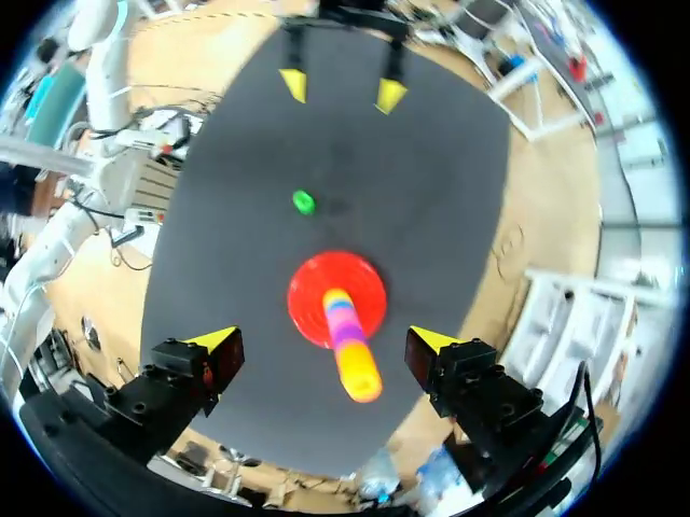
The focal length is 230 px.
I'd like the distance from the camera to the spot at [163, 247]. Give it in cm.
38.9 centimetres
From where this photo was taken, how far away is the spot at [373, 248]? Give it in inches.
15.8 inches
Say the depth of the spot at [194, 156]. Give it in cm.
37.9 centimetres
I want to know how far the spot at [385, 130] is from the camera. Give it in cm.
38.9 centimetres
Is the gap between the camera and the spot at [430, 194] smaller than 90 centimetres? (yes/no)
yes
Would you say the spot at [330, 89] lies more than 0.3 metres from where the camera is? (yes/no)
yes
